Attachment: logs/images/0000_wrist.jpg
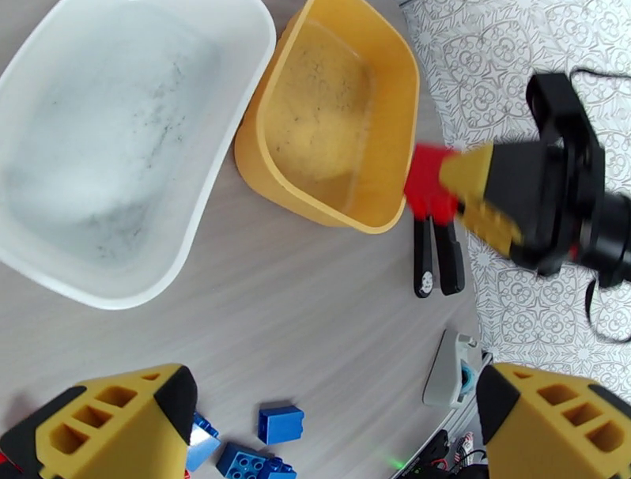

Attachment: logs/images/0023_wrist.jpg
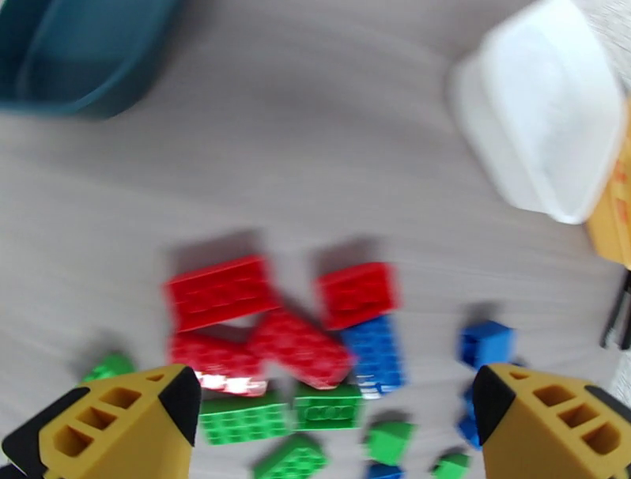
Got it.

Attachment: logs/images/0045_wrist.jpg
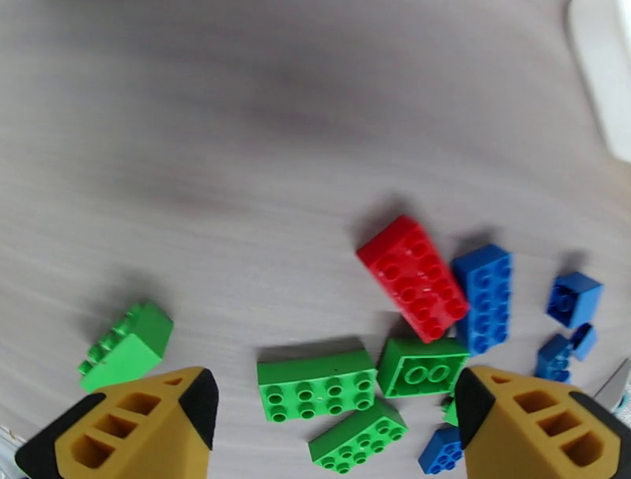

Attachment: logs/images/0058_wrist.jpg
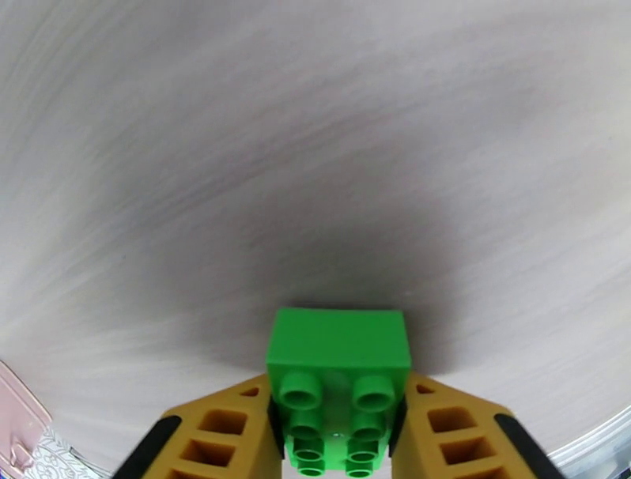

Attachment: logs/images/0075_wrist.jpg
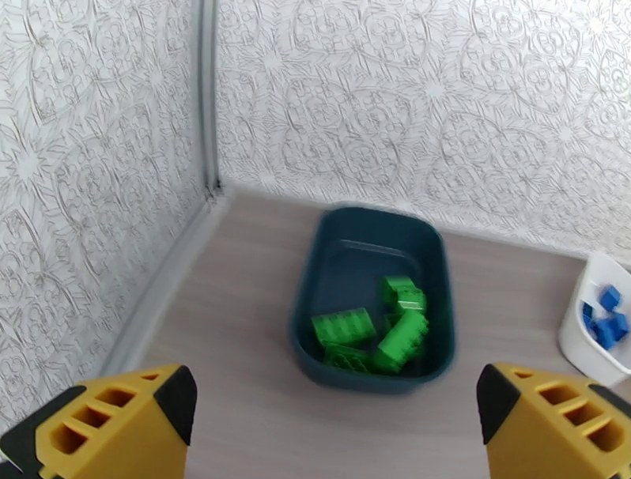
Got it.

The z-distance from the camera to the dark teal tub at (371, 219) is 43.9 centimeters.
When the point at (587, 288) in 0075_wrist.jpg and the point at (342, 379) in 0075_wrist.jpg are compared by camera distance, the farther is the point at (587, 288) in 0075_wrist.jpg.
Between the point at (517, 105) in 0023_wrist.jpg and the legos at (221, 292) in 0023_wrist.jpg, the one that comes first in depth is the legos at (221, 292) in 0023_wrist.jpg.
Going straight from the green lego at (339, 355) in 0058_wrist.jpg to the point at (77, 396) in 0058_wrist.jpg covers 18.5 centimeters.
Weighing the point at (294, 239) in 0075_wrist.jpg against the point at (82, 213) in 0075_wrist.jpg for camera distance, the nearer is the point at (82, 213) in 0075_wrist.jpg.
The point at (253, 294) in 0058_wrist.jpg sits 8.4 centimeters from the camera.
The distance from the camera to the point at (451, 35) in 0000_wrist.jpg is 45.3 centimeters.
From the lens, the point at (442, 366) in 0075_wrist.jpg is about 27.7 centimeters away.
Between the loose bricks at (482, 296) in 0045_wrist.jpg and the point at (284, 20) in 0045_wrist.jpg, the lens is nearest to the point at (284, 20) in 0045_wrist.jpg.
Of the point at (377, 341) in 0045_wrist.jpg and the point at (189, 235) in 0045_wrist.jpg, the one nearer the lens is the point at (189, 235) in 0045_wrist.jpg.
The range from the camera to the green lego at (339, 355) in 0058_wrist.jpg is 6.8 centimeters.
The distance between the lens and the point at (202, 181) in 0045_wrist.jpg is 14.0 centimeters.
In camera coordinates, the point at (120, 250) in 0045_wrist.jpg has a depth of 14.2 centimeters.
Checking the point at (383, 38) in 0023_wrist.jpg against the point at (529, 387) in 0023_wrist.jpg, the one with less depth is the point at (529, 387) in 0023_wrist.jpg.
